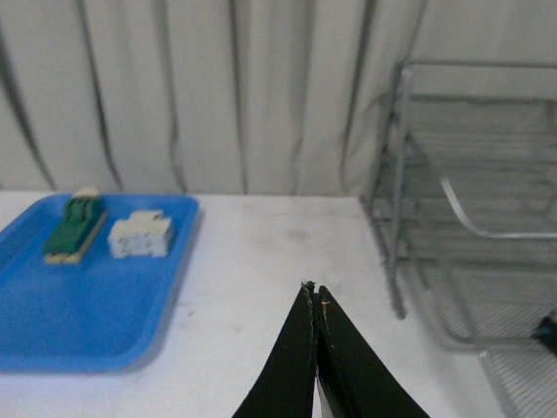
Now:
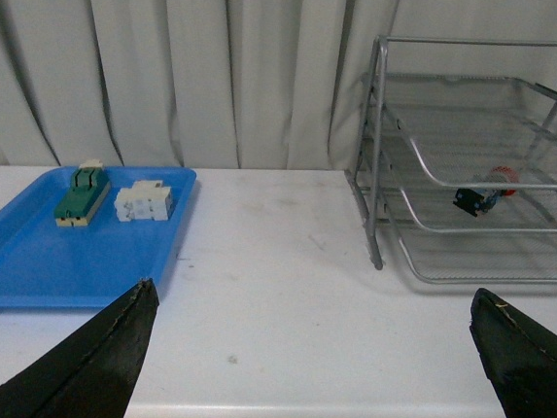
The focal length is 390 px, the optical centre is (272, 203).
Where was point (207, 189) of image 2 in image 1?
[211, 218]
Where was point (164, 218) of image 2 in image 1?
[163, 254]
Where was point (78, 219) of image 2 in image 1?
[68, 255]
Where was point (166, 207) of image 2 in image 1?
[165, 242]
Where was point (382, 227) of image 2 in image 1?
[403, 267]
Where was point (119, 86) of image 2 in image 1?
[115, 108]
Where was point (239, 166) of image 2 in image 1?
[246, 192]
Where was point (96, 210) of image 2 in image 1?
[89, 245]
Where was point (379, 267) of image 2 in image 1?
[401, 316]
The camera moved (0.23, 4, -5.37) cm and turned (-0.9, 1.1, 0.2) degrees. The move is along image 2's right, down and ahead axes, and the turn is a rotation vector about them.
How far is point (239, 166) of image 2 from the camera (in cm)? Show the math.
Match in image 1: (246, 192)
Lens distortion: small
Corrected for the turn = (246, 192) rotated by (0.9, -1.1, -0.2) degrees = (238, 186)
Disparity in y = 186 - 166 = 20 px
Pixels from centre = 186 - 203 = -17 px
Depth = (focal length * move down - pixels from centre * move ahead) / disparity = (390 * 4 - (-17) * (-5.37)) / 20 = (1560 - 91.29) / 20 = 1468.71 / 20 = 73.4 cm
